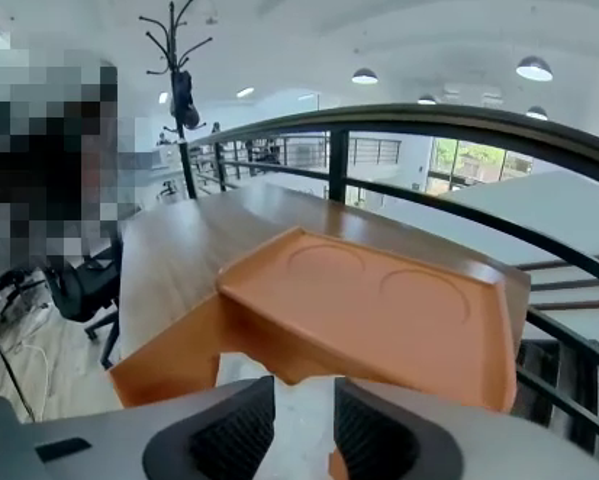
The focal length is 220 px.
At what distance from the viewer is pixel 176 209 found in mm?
717

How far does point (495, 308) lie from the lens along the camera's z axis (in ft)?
0.52

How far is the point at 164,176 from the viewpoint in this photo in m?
2.00

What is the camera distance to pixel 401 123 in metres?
0.54

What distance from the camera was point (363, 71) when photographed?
182.56 inches

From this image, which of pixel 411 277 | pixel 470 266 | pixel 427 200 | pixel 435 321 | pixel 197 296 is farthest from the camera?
pixel 427 200

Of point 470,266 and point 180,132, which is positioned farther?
point 180,132

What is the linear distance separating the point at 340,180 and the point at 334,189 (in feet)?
0.14

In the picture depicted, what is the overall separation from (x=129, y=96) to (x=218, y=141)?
14.059 ft

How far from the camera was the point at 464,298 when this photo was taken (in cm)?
17.5

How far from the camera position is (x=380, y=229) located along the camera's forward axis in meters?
0.52

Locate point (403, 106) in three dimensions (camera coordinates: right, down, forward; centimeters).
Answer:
(26.9, -35.8, 51.6)

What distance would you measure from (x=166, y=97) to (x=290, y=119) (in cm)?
507.2

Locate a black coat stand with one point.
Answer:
(176, 61)

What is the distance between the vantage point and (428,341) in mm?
140

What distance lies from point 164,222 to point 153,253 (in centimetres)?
21.6

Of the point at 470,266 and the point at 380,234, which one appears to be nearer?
the point at 470,266

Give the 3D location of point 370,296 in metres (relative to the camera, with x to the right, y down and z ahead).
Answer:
(0.063, 0.049, 0.185)
